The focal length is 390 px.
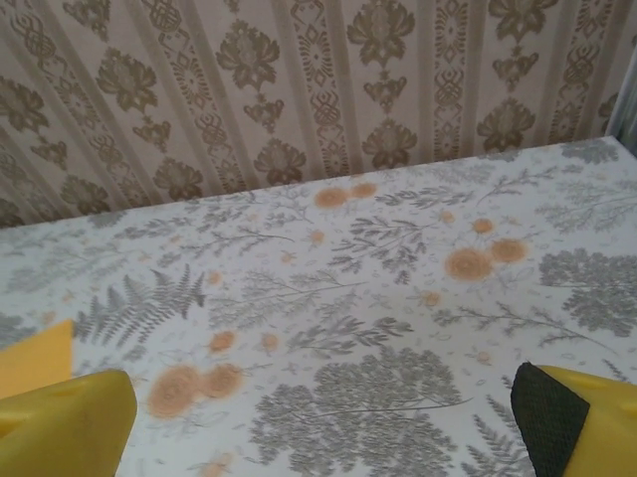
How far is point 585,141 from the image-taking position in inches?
18.12

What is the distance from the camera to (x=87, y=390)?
78 mm

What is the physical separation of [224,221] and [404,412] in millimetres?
303

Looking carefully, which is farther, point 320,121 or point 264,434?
point 320,121

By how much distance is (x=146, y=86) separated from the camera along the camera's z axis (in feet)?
1.426

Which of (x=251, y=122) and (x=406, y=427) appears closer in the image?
(x=406, y=427)

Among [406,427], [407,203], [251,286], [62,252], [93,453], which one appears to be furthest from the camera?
[62,252]

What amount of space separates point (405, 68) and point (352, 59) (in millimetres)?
59

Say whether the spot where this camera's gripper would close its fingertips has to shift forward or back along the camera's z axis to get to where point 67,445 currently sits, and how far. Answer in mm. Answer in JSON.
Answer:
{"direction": "back", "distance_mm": 24}

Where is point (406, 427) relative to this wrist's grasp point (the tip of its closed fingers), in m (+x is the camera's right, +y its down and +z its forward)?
(0.058, 0.097, 0.177)

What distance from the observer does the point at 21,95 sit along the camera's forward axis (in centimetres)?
44.1

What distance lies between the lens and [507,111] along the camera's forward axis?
45.9 cm

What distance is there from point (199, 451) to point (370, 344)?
0.153 m

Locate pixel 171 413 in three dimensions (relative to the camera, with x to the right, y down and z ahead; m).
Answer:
(-0.121, 0.142, 0.310)

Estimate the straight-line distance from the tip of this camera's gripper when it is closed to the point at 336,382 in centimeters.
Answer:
22.4

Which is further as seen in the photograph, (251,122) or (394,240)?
(251,122)

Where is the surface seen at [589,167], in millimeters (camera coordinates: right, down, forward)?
(298, -79, 427)

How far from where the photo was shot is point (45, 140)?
1.572 ft

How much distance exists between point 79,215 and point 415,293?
0.494 m

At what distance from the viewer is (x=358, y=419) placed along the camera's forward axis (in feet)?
0.919

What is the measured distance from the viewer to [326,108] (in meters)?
0.454

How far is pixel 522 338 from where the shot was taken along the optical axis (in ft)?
0.982

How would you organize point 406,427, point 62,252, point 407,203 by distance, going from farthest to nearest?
point 62,252
point 407,203
point 406,427

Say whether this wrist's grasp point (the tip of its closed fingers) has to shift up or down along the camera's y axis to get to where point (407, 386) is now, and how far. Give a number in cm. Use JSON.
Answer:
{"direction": "down", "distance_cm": 7.5}

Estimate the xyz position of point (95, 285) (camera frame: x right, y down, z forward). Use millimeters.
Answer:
(-256, 54, 435)

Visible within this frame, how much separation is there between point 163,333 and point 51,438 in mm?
326

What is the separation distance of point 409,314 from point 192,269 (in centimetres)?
23.6
